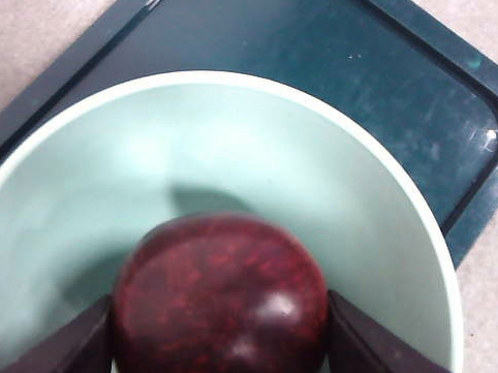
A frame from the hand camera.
If the end effector should aim straight at the green bowl at (39, 214), what in-plane move is needed?
Answer:
Left 2.0 in; up 0.8 in
What's the distance between the gripper's fingertips and the plum at (221, 320)?
Answer:
0.9 in
How much more must the gripper move forward for its fingers to be level with the green bowl at (39, 214)?
Answer:
0.5 in
